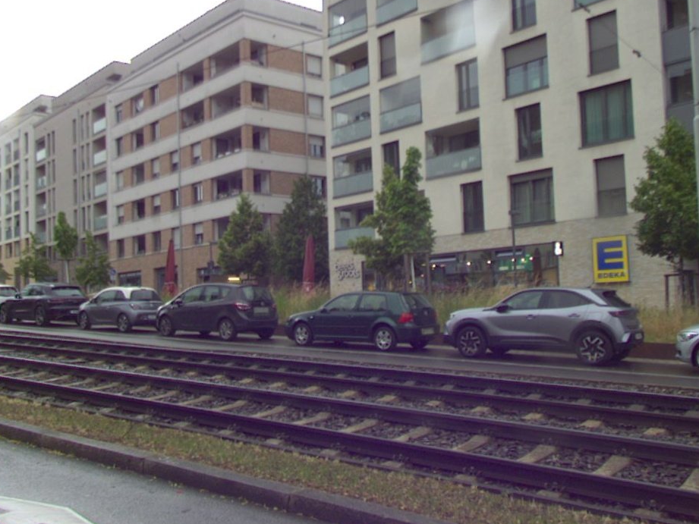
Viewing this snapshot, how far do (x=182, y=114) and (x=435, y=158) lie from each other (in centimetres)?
2574

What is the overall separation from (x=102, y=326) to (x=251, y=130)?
27.8 m

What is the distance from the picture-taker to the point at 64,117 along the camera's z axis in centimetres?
7323

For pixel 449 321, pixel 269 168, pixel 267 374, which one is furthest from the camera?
pixel 269 168

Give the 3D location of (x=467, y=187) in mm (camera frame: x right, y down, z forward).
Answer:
(5573, -3445, 36815)

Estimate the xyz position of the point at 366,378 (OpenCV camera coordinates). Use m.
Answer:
(0.25, 1.82, 12.33)

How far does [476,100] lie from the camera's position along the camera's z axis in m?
35.9

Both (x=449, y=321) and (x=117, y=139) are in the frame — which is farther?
(x=117, y=139)

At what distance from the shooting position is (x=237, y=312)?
2055 centimetres

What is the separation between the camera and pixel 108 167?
214 ft

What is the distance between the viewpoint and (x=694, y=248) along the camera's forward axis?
69.5 ft

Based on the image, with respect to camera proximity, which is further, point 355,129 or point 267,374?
point 355,129

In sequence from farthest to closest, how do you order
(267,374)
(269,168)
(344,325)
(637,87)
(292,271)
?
(269,168) > (292,271) > (637,87) > (344,325) > (267,374)

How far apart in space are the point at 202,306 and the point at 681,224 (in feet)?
43.3

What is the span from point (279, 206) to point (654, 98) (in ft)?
89.0

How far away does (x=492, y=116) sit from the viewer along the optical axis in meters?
35.4

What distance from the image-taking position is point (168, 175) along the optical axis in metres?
57.4

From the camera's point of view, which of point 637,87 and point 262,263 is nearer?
point 637,87

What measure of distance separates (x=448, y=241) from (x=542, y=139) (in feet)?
21.6

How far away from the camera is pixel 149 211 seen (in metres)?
59.6

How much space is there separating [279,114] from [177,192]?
10.6 m

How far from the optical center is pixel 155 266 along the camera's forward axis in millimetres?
58743

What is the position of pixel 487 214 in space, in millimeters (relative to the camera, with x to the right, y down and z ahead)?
(6277, -2142, 35438)
